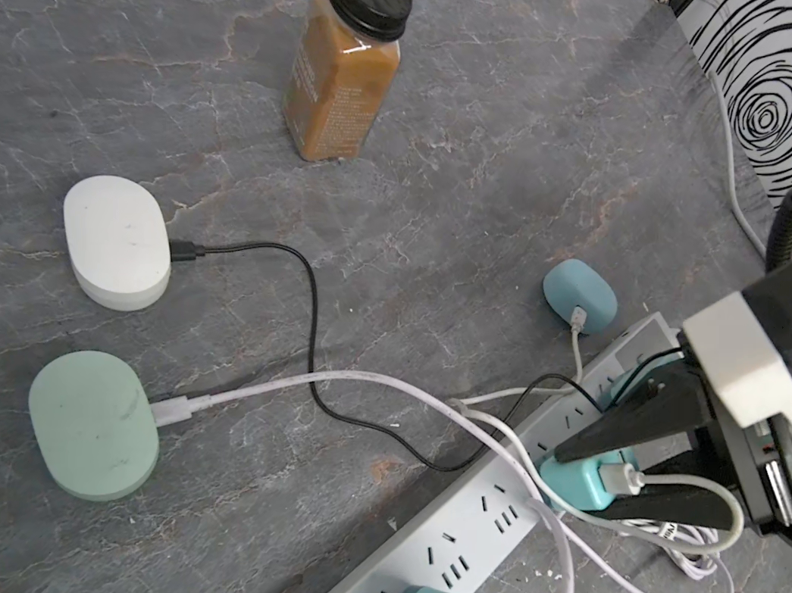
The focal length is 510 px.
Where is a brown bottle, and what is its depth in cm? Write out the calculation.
Position in the image: (349, 56)
Edges: (300, 45), (396, 70)
Span in pixels = sqrt((396 - 300)^2 + (70 - 45)^2) = 99 px
Actual span: about 5.4 cm
Depth = focal length * actual span / span in pixels = 510 * 5.4 / 99 = 27.8 cm
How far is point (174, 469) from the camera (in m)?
0.24
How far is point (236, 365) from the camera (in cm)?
26.9
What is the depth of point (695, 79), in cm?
66.9
